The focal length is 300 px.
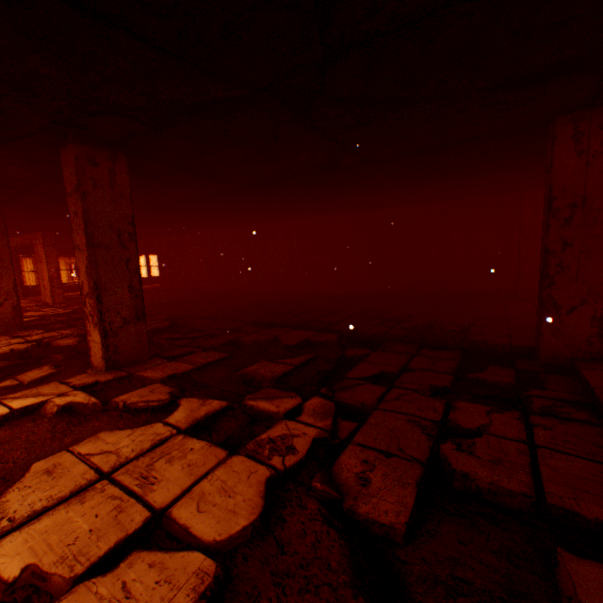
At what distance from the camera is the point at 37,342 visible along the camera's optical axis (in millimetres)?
5543

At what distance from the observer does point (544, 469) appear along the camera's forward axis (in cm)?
184

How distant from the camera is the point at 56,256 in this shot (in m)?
11.4

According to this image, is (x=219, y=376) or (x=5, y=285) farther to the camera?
(x=5, y=285)

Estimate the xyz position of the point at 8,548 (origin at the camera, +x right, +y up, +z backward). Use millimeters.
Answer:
(-1376, -1163, -1418)

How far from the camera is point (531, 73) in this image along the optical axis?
2.40 m

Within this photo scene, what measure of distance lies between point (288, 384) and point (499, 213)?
7.54 meters

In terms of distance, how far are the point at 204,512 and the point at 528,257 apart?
8855 mm

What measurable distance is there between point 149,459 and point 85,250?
2.80m

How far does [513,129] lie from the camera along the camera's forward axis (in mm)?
3621

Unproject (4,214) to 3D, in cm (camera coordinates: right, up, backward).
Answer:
(-647, 190, -656)

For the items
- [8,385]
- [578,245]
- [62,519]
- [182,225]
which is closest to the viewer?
[62,519]

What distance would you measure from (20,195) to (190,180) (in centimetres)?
343

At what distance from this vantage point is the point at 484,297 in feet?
26.6

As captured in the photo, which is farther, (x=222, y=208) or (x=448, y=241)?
(x=448, y=241)

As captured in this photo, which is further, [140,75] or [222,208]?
[222,208]

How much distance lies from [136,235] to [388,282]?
739cm

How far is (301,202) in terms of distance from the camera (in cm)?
749

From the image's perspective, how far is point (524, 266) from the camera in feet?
25.0

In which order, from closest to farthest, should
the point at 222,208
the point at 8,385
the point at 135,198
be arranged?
1. the point at 8,385
2. the point at 135,198
3. the point at 222,208

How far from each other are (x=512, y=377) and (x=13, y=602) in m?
4.00

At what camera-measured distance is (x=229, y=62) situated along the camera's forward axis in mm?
2016

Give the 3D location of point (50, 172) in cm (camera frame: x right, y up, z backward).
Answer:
(-383, 196, -459)
